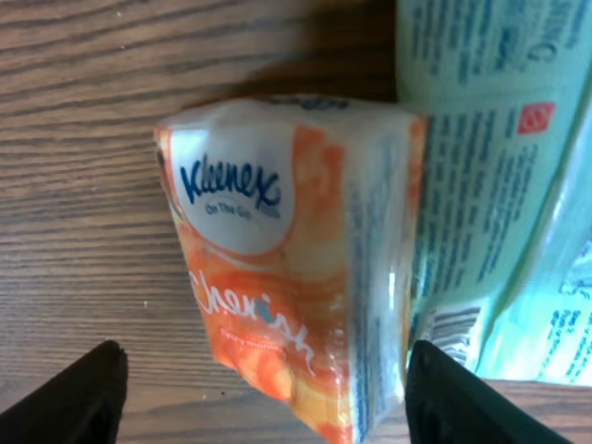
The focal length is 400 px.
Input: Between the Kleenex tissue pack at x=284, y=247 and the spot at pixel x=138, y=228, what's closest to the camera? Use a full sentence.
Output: Of the spot at pixel x=138, y=228 and the Kleenex tissue pack at x=284, y=247, the one nearer the lens is the Kleenex tissue pack at x=284, y=247.
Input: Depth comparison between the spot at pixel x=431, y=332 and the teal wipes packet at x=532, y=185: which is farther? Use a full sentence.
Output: Looking at the spot at pixel x=431, y=332 and the teal wipes packet at x=532, y=185, the one further back is the spot at pixel x=431, y=332.
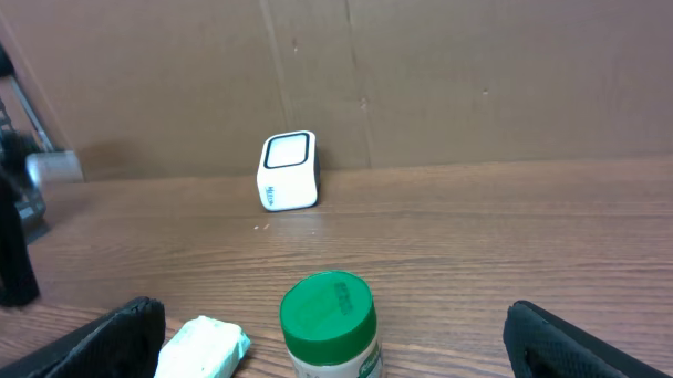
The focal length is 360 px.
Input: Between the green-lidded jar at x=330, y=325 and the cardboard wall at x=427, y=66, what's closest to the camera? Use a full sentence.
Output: Of the cardboard wall at x=427, y=66 and the green-lidded jar at x=330, y=325, the one nearer the lens is the green-lidded jar.
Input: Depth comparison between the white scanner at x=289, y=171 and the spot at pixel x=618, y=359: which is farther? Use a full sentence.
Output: Looking at the white scanner at x=289, y=171 and the spot at pixel x=618, y=359, the one further back is the white scanner at x=289, y=171.
